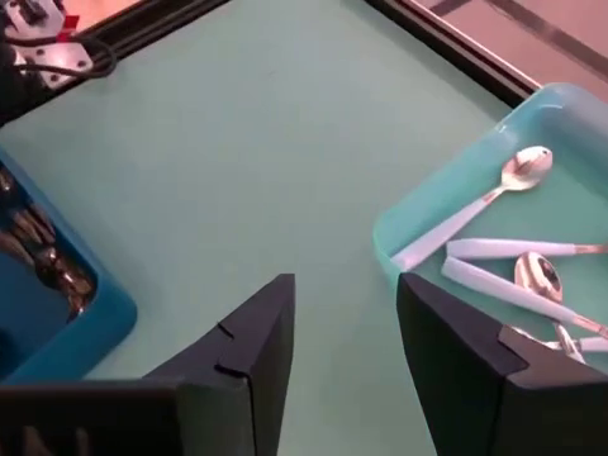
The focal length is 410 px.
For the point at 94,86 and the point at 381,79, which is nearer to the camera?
the point at 381,79

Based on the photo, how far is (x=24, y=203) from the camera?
0.386m

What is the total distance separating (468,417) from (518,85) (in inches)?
13.90

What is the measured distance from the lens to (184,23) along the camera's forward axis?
47.4 centimetres

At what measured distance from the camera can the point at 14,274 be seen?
1.154 feet

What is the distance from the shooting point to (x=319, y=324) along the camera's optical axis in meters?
0.293

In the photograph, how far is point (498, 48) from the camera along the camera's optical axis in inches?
61.13

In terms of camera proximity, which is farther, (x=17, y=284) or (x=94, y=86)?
(x=94, y=86)

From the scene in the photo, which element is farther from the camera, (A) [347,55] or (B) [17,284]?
(A) [347,55]

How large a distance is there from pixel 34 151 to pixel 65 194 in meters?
0.073

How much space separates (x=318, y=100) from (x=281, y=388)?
34.1 cm

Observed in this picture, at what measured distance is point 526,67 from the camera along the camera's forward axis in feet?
4.891

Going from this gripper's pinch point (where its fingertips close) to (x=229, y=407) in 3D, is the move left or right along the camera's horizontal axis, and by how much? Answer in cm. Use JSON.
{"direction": "left", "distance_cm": 2.3}

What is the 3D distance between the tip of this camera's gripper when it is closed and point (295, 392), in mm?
190

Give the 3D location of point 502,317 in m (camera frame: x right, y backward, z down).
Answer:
(0.133, -0.274, 0.060)

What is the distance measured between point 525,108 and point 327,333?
0.676ft

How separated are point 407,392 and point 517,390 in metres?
0.227

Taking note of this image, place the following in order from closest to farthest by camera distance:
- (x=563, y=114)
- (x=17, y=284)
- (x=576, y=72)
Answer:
(x=563, y=114)
(x=17, y=284)
(x=576, y=72)

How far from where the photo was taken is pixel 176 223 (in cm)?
35.0

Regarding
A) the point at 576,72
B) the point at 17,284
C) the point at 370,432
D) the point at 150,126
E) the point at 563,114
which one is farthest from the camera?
the point at 576,72

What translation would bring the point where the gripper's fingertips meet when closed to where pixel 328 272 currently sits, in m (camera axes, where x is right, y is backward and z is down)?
(0.004, -0.201, 0.015)

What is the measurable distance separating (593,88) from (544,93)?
4.808 ft

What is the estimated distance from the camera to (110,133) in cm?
41.1

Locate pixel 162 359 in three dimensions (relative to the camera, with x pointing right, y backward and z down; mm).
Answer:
(-101, -298, 93)

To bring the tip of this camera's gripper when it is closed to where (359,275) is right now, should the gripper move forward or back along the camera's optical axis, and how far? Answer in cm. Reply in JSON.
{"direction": "forward", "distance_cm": 19.6}

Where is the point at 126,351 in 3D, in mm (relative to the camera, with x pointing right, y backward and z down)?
(-129, -305, 90)

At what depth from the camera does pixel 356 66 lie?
1.322 feet
